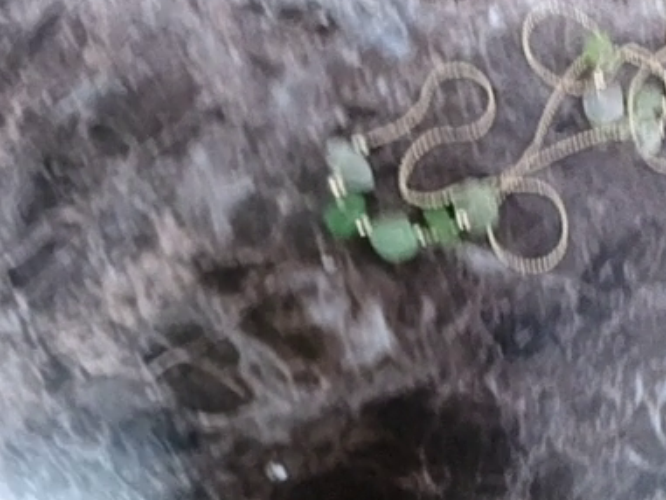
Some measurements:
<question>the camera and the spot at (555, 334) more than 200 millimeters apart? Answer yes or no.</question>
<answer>no</answer>
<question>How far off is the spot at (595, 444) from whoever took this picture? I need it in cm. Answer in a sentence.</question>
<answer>Looking through the camera, the spot at (595, 444) is about 9.9 centimeters away.</answer>
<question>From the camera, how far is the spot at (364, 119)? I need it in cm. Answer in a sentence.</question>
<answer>The depth of the spot at (364, 119) is 10.0 centimeters.</answer>
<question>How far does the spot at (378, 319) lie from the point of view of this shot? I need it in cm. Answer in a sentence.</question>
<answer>From where the picture was taken, the spot at (378, 319) is about 9.8 centimeters away.</answer>
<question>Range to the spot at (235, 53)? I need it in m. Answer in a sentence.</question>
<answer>Along the camera's viewing axis, the spot at (235, 53) is 0.099 meters out.</answer>
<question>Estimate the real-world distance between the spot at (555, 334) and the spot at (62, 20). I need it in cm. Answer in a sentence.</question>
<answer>From the spot at (555, 334) to the spot at (62, 20) it is 10.5 centimeters.</answer>
